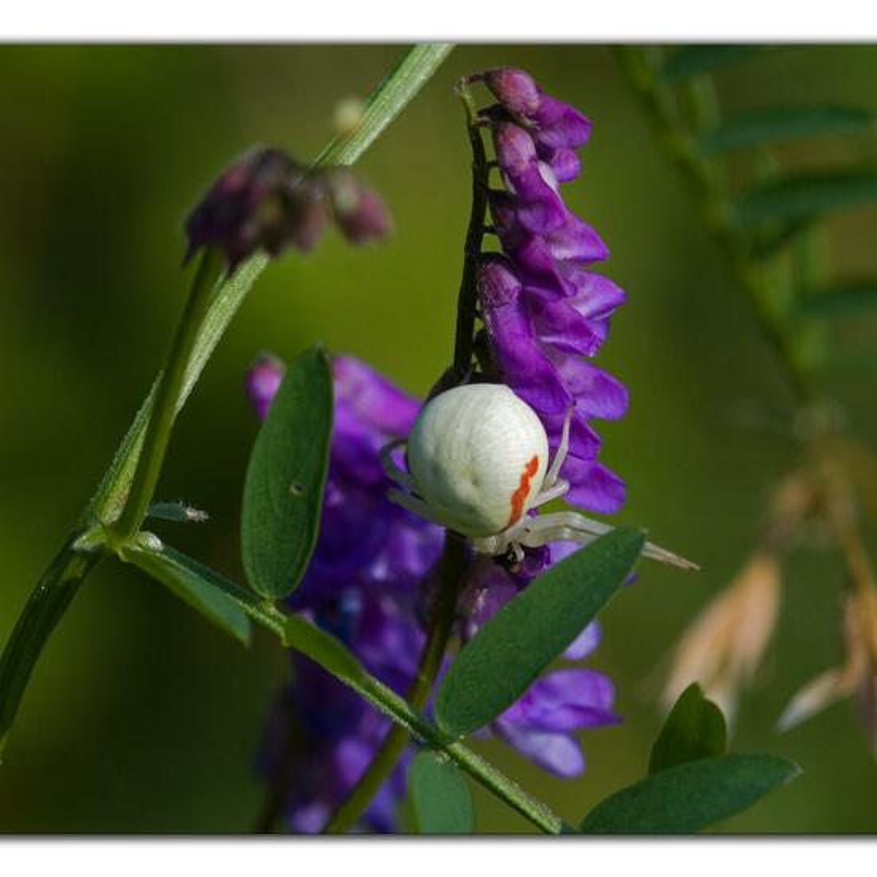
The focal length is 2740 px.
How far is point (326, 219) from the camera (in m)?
0.16
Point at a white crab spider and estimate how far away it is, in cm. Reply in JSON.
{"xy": [490, 474], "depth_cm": 18.7}
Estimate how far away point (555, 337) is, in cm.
18.7
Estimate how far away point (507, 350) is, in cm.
18.6
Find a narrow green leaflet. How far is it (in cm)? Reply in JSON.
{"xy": [289, 479], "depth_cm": 18.2}
